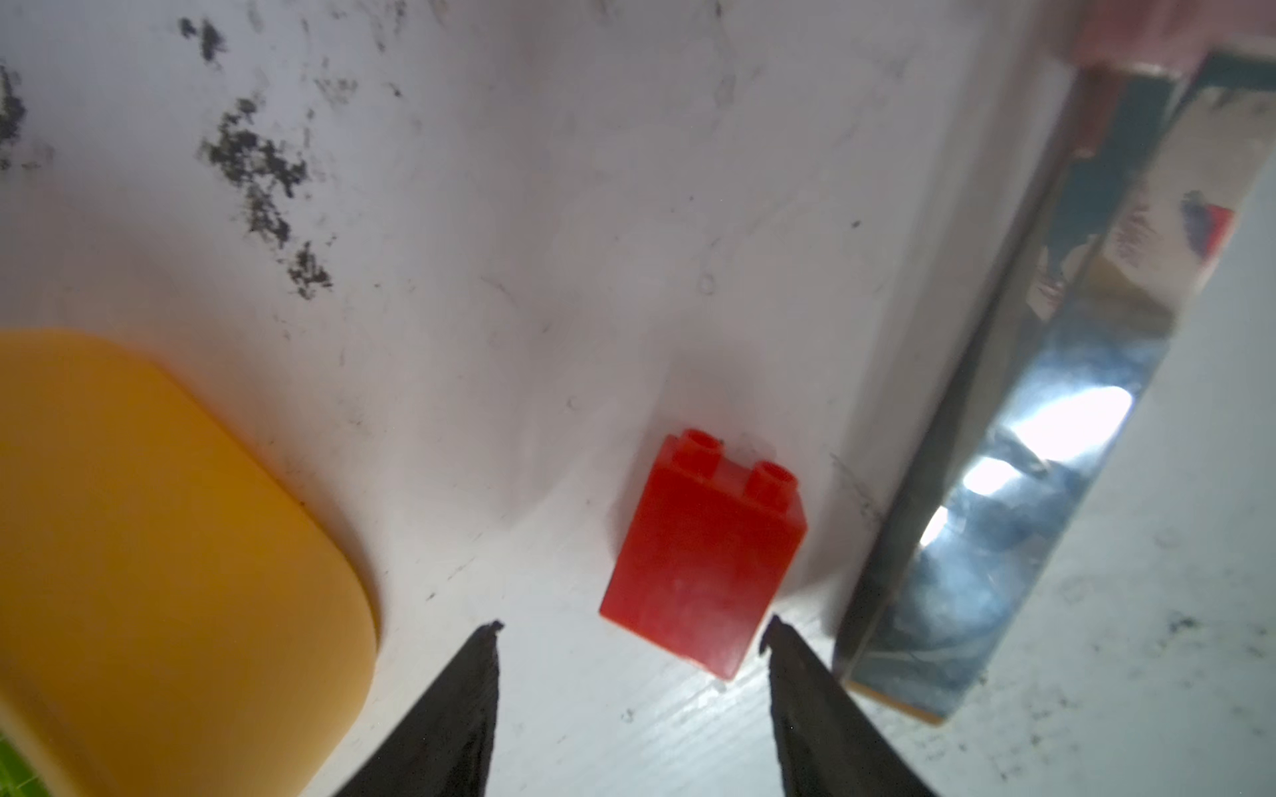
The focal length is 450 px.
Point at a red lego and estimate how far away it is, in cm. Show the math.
Position in the image: (720, 521)
Edge pixels: (634, 515), (778, 586)
Apparent span = √((778 − 634)² + (586 − 515)²) = 161 px
True span ≈ 3.1 cm
Distance from the camera = focal length × true span ÷ apparent span = 450 × 3.1 ÷ 161 = 8.7 cm
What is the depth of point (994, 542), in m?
0.076
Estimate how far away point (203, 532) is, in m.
0.102
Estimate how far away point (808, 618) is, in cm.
10.4
